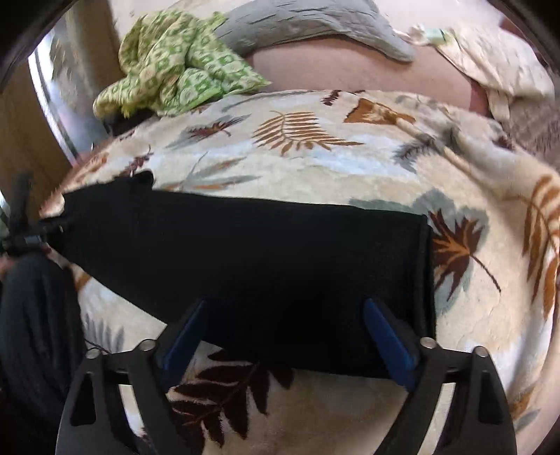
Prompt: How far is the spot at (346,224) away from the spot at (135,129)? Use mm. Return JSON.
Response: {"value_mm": 766}

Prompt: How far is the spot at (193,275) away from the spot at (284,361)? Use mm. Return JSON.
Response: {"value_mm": 81}

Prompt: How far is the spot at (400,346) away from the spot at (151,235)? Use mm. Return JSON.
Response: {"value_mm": 191}

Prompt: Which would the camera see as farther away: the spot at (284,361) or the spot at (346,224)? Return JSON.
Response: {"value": "spot at (346,224)"}

